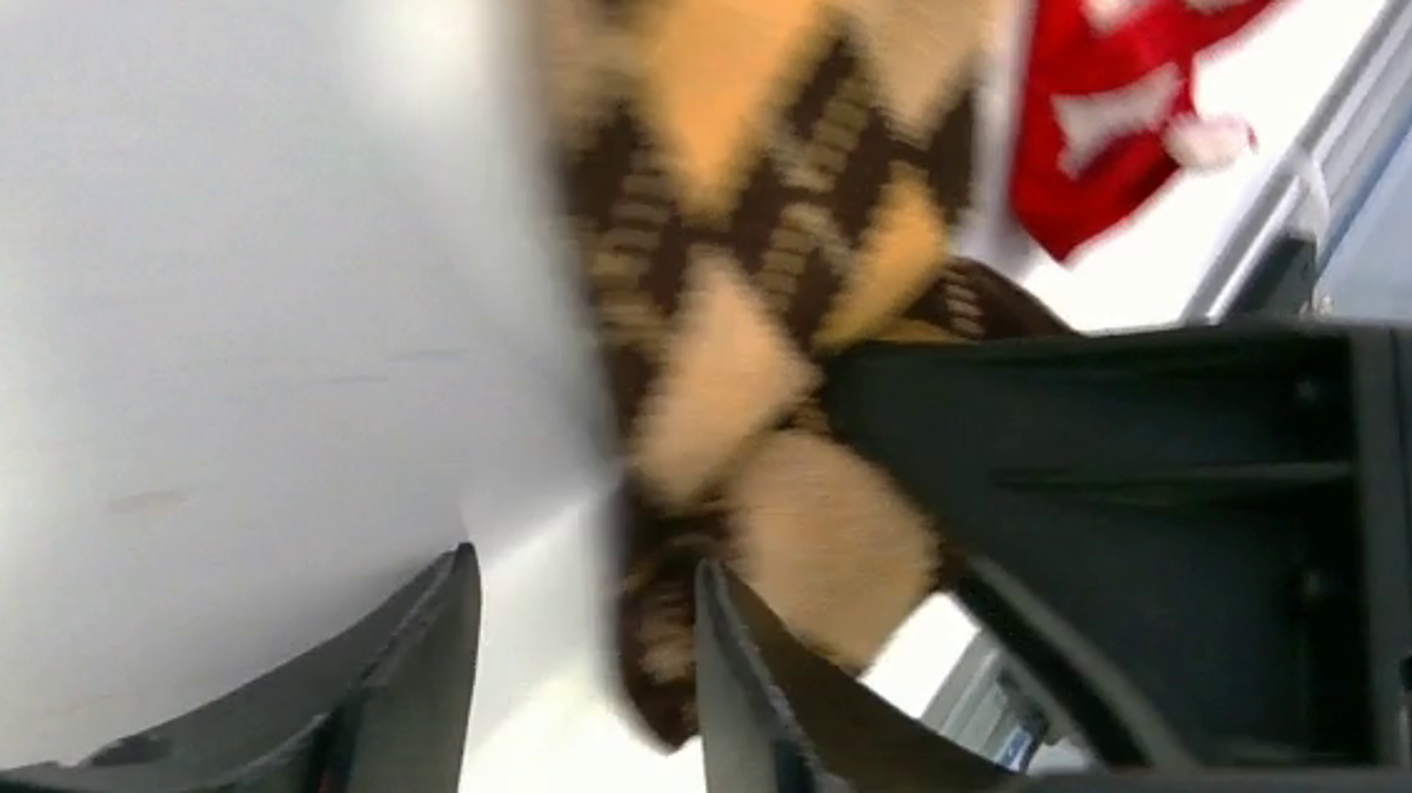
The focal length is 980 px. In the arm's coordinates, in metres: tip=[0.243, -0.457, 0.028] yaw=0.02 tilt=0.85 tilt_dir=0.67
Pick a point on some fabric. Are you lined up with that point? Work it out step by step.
Fabric: at (764, 31)
Where the gripper would land, going straight down: (530, 544)
Gap right in the image ≈ 0.026 m
Gap up in the image ≈ 0.077 m
Image right, in the arm's axes = (cos(yaw), sin(yaw)) = (cos(0.02), sin(0.02)) = (1.000, 0.020)
Image up, in the arm's axes = (-sin(yaw), cos(yaw)) = (-0.020, 1.000)
Move = gap right · image right + gap up · image up = 0.026 · (1.000, 0.020) + 0.077 · (-0.020, 1.000) = (0.024, 0.078) m
New position = tip + move = (0.243, -0.457) + (0.024, 0.078) = (0.267, -0.379) m
Length of the move = √(0.024² + 0.078²) = 0.082 m
Lined up (within 0.02 m)? 0.082 ≥ 0.02, so no
